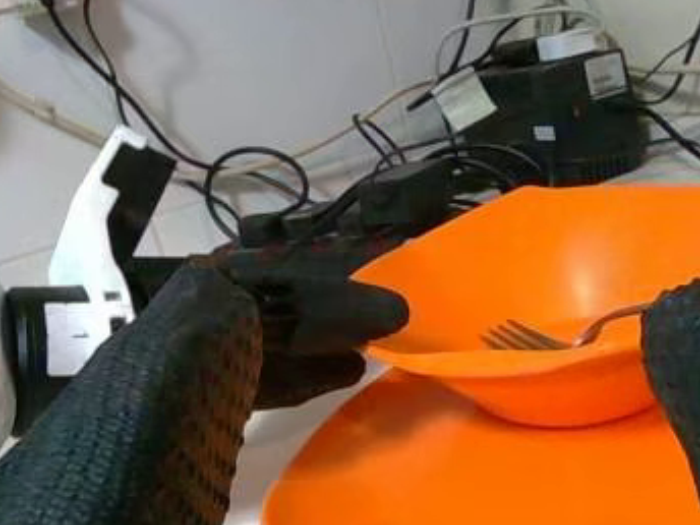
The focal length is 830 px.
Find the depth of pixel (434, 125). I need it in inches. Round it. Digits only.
33
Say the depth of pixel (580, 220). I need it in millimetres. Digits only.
404
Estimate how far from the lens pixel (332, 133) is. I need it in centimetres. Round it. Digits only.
82
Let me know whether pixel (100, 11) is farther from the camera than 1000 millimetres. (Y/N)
N
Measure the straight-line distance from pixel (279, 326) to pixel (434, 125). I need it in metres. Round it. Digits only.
0.60
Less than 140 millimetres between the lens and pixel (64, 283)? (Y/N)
N
